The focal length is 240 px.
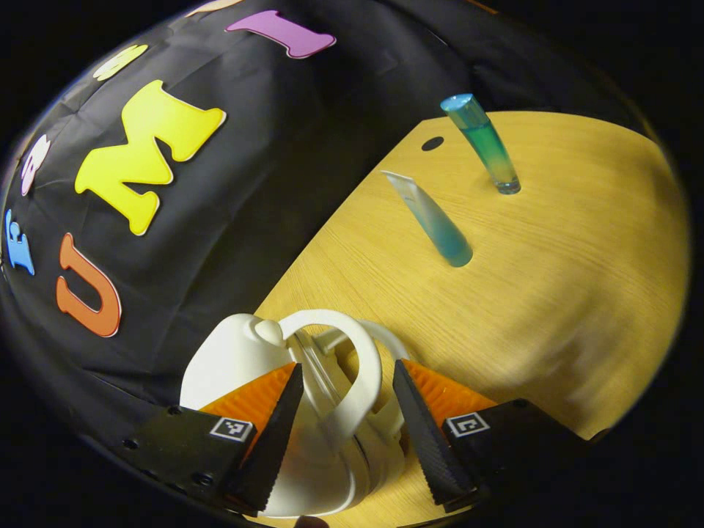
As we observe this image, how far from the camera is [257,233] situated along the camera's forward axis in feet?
1.595

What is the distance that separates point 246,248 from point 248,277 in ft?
0.269

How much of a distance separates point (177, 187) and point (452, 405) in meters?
0.540

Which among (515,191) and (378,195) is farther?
(378,195)

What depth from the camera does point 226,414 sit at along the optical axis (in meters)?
0.070

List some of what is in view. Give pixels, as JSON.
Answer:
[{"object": "green-blue bottle", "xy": [485, 143]}, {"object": "blue squeeze tube", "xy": [435, 219]}, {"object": "wooden desk", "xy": [579, 257]}]

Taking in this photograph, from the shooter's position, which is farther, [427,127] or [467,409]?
[427,127]

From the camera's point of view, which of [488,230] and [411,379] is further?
[488,230]

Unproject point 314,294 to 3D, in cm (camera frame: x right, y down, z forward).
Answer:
(-6.8, 6.4, 42.2)

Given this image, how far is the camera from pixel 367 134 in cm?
48.6

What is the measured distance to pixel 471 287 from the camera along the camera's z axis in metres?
0.227

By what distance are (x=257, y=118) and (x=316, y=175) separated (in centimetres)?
20.5

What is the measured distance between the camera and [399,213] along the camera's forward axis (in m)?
0.387

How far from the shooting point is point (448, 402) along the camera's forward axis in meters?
0.082

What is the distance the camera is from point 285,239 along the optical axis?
1.708ft

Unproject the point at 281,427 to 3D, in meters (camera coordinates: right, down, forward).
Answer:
(-0.032, 0.085, 0.078)

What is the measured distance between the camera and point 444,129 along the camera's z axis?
0.437 metres

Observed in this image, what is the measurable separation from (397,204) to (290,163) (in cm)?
25.2
